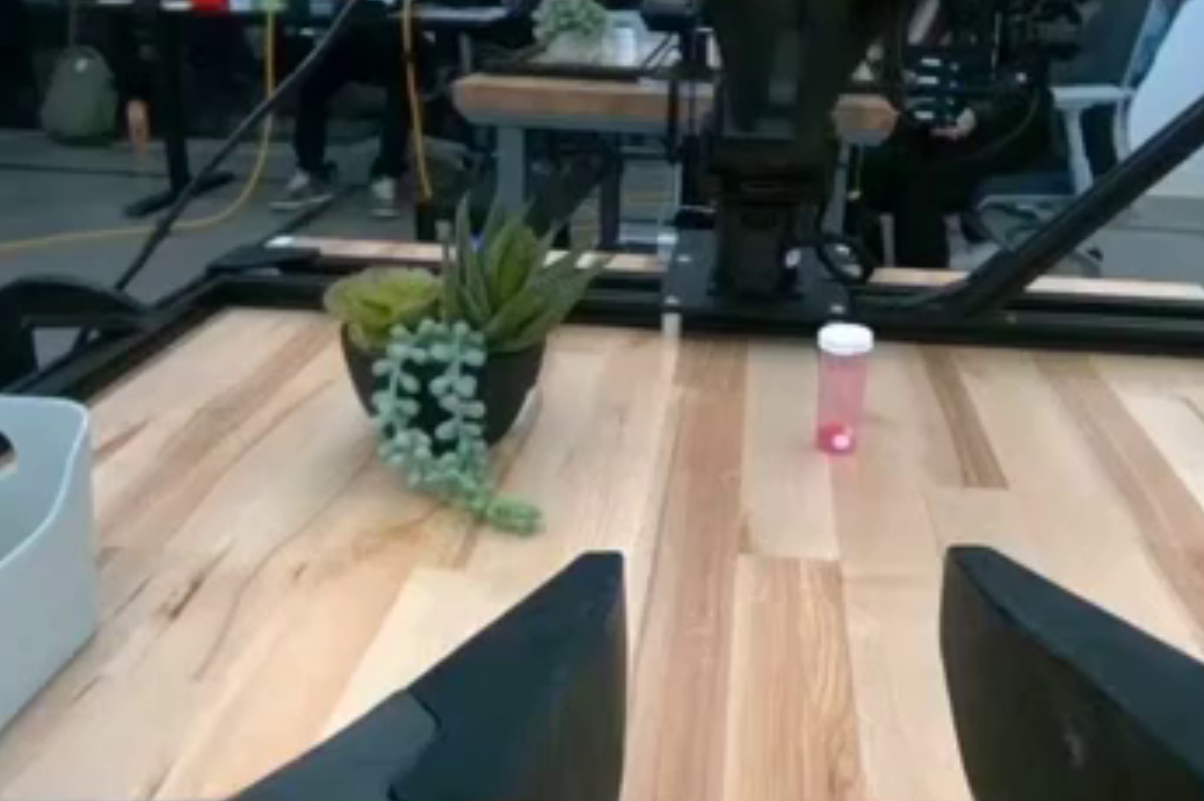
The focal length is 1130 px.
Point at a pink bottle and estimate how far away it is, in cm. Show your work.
Position in the image: (843, 339)
Opposite edges: (841, 451), (846, 326)
Size in the image = √((846 − 841)² + (451 − 326)²) = 125 px
Physical size ≈ 6.5 cm
Distance from the camera = focal length × physical size ÷ size in the image = 1130 × 6.5 ÷ 125 = 58.8 cm
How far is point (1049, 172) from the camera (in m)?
2.557
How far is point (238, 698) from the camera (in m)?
0.377
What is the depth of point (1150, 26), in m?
2.491
